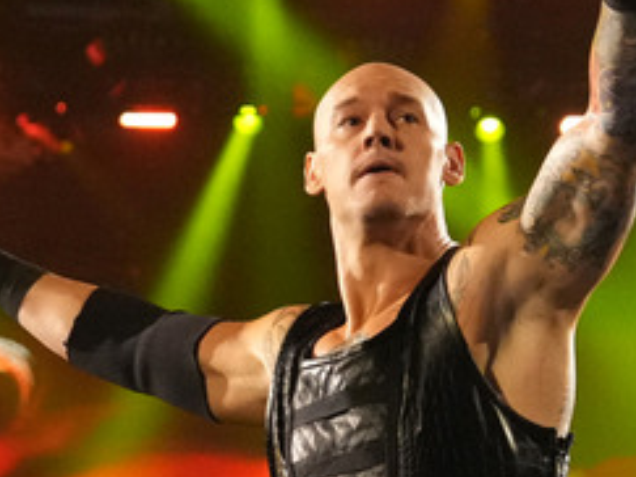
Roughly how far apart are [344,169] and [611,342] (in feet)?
21.2

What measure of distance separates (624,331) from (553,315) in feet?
22.5

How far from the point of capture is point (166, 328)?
3858 millimetres

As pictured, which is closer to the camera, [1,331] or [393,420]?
[393,420]

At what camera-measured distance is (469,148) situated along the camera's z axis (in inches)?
384

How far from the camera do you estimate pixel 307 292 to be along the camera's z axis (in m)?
9.81

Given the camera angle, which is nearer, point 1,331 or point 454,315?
point 454,315

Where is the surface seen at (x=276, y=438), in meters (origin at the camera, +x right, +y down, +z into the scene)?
(-0.07, 0.36, 3.39)

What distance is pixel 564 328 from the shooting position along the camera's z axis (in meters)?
3.07

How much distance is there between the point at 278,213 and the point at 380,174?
6.45 m

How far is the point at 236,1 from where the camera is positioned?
894 cm

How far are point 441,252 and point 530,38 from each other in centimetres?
566

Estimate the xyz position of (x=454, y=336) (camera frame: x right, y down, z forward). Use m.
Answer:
(0.22, 0.16, 3.13)

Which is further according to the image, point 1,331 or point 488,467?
point 1,331

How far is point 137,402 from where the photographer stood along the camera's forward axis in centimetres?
931

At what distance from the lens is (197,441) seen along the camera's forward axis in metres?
9.25

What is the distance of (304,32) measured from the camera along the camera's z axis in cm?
903

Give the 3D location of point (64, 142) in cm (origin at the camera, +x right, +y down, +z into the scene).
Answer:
(-127, -48, 953)

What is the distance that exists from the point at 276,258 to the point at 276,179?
15.9 inches

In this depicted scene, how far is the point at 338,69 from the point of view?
916 cm

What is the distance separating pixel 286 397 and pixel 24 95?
5.92m
